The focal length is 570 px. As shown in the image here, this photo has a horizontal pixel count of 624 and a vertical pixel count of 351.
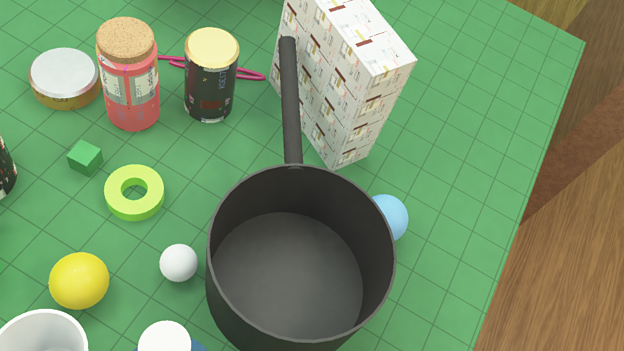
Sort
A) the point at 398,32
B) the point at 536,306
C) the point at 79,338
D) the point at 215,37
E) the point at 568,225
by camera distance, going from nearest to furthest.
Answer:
1. the point at 79,338
2. the point at 215,37
3. the point at 398,32
4. the point at 536,306
5. the point at 568,225

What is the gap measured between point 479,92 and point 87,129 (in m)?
0.591

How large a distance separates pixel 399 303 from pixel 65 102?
49.3cm

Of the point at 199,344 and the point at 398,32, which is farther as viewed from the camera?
the point at 398,32

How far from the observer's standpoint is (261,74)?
834mm

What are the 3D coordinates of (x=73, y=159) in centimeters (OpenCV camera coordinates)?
(-28.6, -1.9, 68.3)

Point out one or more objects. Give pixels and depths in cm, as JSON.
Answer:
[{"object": "box", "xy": [343, 74], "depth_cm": 65.6}, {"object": "can", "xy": [210, 74], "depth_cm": 68.9}, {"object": "pot", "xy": [296, 248], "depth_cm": 70.7}]

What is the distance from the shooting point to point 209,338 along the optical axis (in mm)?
636

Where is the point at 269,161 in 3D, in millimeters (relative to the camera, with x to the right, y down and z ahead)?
(-57, -19, 769)

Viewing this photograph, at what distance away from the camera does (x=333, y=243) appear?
0.721 m

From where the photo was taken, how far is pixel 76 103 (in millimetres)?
737

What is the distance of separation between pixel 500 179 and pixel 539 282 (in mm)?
890

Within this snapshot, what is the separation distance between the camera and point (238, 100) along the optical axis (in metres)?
0.810

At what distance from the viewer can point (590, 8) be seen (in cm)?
188.1

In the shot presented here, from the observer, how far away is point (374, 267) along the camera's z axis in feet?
2.175

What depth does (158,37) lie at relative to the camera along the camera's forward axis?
84.0cm

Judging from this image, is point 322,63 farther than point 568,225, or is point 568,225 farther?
point 568,225

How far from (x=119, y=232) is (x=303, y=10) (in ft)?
1.130
